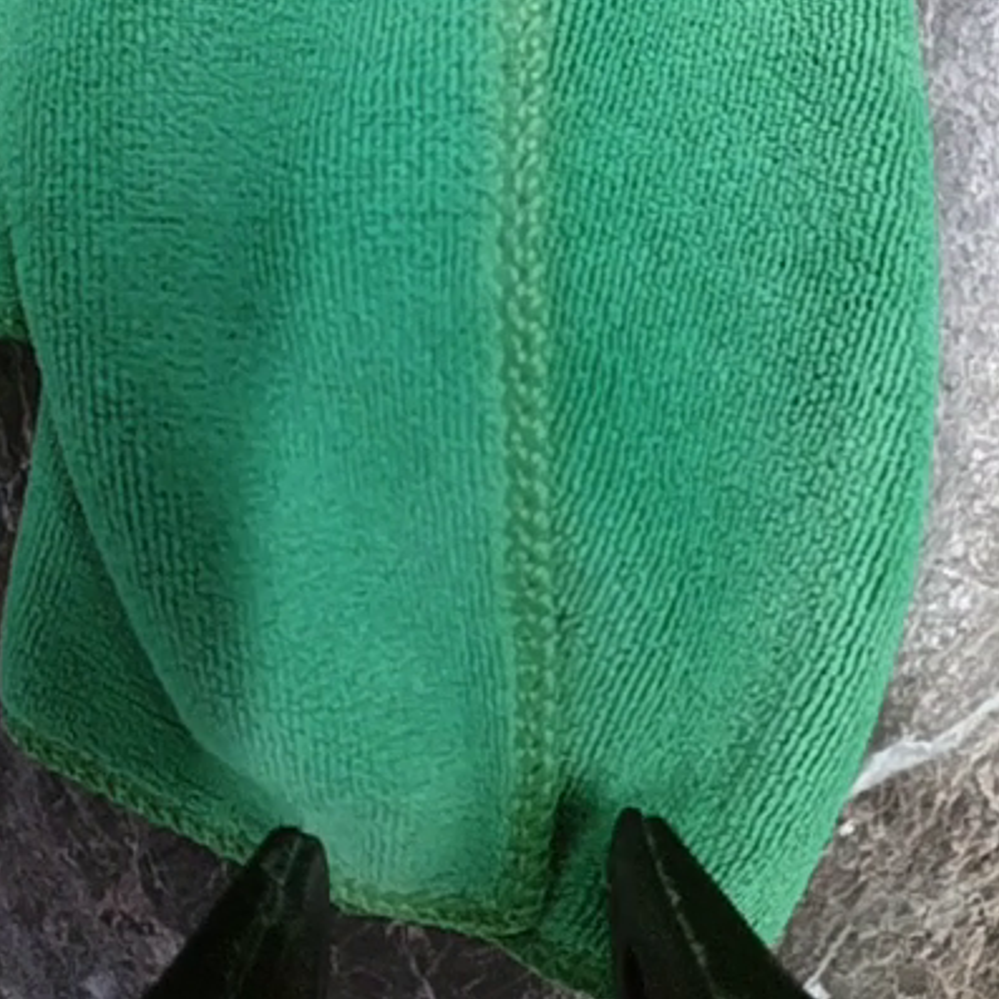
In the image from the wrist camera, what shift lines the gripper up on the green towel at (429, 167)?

Move the gripper 0.2in left and 2.9in up.

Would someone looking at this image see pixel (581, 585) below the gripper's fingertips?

No.

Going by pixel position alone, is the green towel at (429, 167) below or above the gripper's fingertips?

In the picture, the green towel at (429, 167) is above the gripper's fingertips.

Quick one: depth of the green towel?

I'd say 3.5in.

